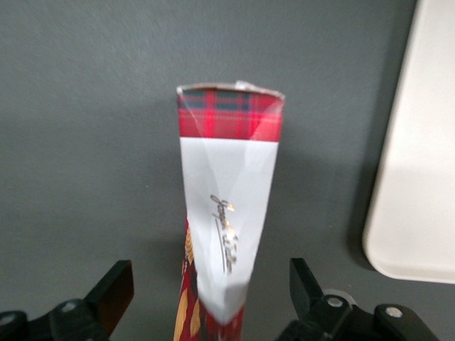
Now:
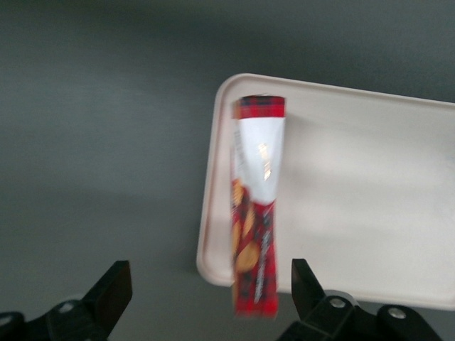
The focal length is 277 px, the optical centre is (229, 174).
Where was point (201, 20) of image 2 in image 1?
out of view
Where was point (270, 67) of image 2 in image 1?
out of view
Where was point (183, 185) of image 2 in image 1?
[352, 114]
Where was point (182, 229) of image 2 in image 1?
[342, 188]
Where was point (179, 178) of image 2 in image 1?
[346, 101]
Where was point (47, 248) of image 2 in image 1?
[117, 225]
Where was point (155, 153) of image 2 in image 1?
[310, 56]
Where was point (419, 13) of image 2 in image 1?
out of view
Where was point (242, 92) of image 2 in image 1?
out of view
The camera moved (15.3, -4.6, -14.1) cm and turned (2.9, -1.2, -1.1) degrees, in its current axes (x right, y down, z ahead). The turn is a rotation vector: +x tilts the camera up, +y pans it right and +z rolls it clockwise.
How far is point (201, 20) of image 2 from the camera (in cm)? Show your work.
Same point in image 1: out of view, so can't triangulate
Depth by eye ~ 31.2 cm
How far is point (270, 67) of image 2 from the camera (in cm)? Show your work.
Same point in image 1: out of view, so can't triangulate
Depth by eye ~ 32.2 cm
